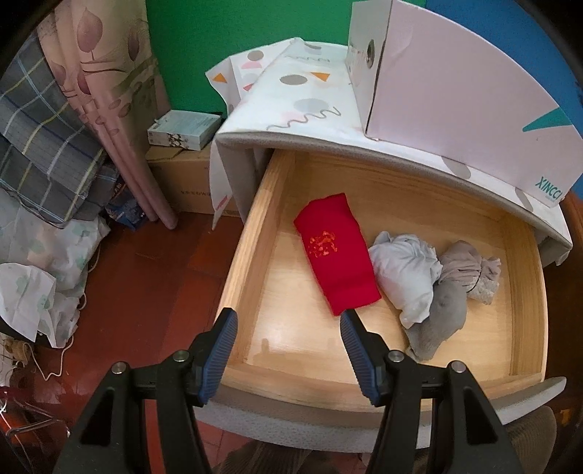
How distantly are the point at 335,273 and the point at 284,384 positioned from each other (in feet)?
0.367

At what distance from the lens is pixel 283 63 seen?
0.222 metres

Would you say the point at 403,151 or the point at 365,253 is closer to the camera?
the point at 403,151

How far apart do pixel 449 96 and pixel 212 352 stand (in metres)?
0.199

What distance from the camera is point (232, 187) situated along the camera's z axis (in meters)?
0.215

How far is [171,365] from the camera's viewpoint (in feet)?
0.216

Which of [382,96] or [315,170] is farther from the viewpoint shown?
[315,170]

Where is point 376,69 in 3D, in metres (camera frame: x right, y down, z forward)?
(0.056, -0.115, 0.099)

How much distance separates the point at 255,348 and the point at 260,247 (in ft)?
0.333

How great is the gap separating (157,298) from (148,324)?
0.261ft

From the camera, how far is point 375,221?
27.1 cm

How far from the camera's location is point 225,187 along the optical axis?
262mm

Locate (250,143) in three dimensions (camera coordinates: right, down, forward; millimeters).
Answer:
(-29, -83, 158)

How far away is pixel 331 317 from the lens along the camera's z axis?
222 millimetres

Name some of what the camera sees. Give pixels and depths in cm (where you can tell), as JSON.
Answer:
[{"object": "patterned cloth", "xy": [302, 106], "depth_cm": 16.6}, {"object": "drawer", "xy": [255, 233], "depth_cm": 18.6}, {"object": "box", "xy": [456, 84]}]

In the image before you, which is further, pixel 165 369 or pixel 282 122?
pixel 282 122

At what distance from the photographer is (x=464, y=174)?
0.132 m

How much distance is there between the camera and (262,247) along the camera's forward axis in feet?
0.683
